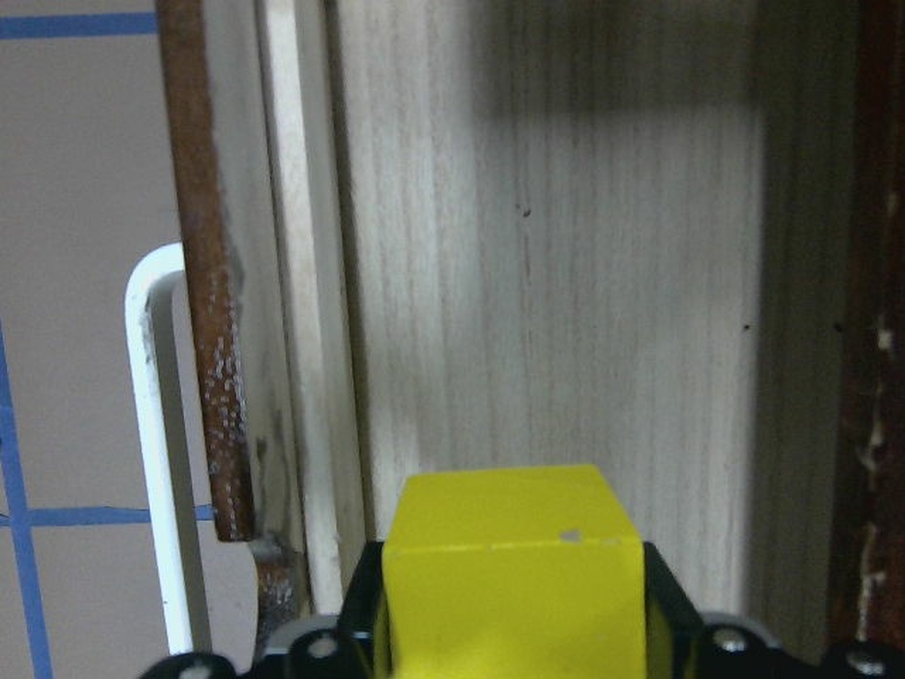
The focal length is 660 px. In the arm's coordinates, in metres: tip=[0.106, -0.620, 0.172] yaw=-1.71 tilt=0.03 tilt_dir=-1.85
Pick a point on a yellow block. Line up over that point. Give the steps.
Yellow block: pixel (514, 566)
Where the gripper would land: (507, 577)
Offset right in the image ≈ -0.001 m
Offset up in the image ≈ 0.017 m
Image right, in the arm's axes = (cos(yaw), sin(yaw)) = (cos(-1.71), sin(-1.71)) = (-0.139, -0.990)
Image up, in the arm's axes = (-sin(yaw), cos(yaw)) = (0.990, -0.139)
Move = offset right · image right + offset up · image up = -0.001 · (-0.139, -0.990) + 0.017 · (0.990, -0.139) = (0.017, -0.001) m
Goal = tip + move = (0.106, -0.620) + (0.017, -0.001) = (0.123, -0.621) m
Length of the move = √(0.017² + (-0.001)²) = 0.017 m
Already lined up (within 0.02 m)? 0.017 < 0.02, so yes
